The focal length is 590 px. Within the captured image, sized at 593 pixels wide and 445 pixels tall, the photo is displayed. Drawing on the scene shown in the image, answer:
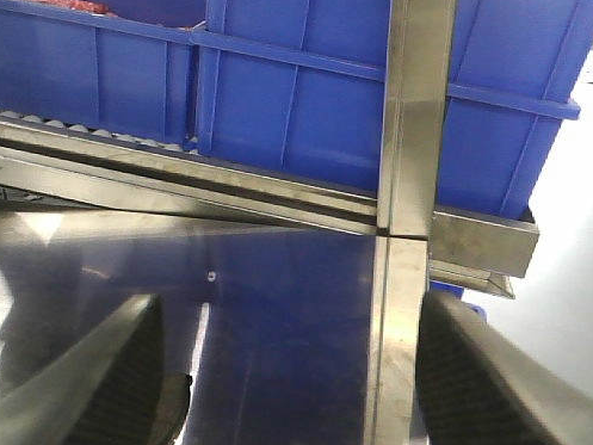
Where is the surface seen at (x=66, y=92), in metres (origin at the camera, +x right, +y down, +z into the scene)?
(-0.339, -0.192, 0.861)

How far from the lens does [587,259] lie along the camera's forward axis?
1879 mm

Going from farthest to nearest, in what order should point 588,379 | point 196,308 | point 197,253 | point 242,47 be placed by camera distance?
point 588,379, point 242,47, point 197,253, point 196,308

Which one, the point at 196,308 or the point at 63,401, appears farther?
the point at 196,308

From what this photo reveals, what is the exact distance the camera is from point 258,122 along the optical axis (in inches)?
30.98

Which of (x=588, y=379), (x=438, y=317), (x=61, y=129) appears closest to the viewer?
(x=438, y=317)

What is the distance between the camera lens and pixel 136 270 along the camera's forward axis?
0.640 meters

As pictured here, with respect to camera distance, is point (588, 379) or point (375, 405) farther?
point (588, 379)

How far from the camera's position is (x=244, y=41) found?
0.723m

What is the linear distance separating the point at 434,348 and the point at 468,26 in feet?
2.087

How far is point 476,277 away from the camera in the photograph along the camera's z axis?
827mm

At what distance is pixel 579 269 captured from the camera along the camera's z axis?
6.012 feet

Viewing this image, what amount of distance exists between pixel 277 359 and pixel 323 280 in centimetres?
13.2

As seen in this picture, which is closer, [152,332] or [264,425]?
[152,332]

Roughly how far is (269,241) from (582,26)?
43.1 cm

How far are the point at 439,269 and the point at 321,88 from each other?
0.294 meters

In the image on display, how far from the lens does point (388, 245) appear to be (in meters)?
0.698

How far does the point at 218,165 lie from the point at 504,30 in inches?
15.18

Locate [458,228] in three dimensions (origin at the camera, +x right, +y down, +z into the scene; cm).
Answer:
(20.6, 0.7, 75.9)

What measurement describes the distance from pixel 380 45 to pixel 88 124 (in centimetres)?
45.4

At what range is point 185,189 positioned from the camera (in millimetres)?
765

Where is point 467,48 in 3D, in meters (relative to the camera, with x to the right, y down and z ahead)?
(0.199, -0.204, 0.684)

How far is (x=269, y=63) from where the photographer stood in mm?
741
